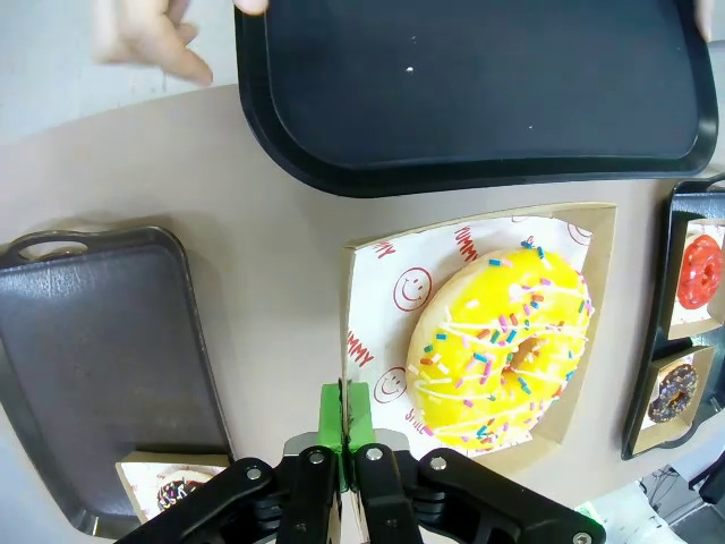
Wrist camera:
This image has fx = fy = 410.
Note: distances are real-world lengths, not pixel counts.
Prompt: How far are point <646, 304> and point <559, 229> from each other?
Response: 36.1 cm

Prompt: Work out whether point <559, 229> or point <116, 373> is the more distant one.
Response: Point <116, 373>

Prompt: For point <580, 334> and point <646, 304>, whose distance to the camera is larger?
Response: Point <646, 304>

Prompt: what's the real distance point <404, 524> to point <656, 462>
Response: 72.1 cm

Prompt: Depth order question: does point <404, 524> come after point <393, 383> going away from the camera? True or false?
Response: False

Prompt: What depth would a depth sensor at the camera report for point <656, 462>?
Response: 51.9 cm

